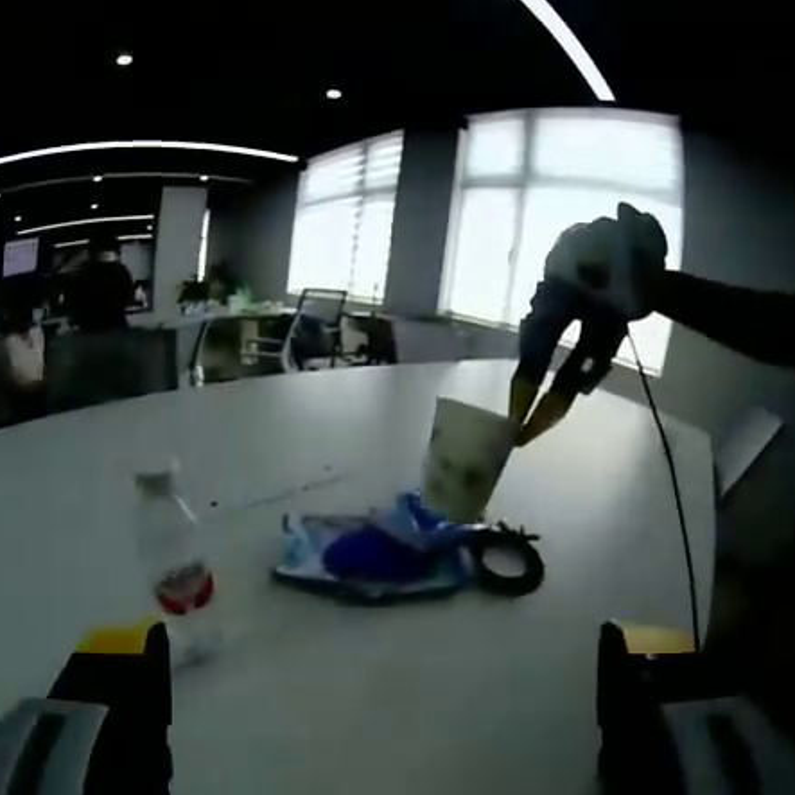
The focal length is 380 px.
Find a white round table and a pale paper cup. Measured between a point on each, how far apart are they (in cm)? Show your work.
White round table: pixel (384, 713), depth ~ 24.8 cm
Pale paper cup: pixel (465, 460), depth ~ 25.8 cm
Difference in the image plane ~ 20.8 cm
Depth difference = 25.8 - 24.8 = 1.0 cm
Straight-line distance = sqrt(difference in the image plane**2 + depth difference**2) = sqrt(20.8**2 + 1.0**2) = 20.8 cm
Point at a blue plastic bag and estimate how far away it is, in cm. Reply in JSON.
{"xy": [377, 551], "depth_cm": 40.5}
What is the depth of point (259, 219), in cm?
436.5
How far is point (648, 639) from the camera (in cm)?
7.9
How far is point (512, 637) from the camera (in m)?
0.326
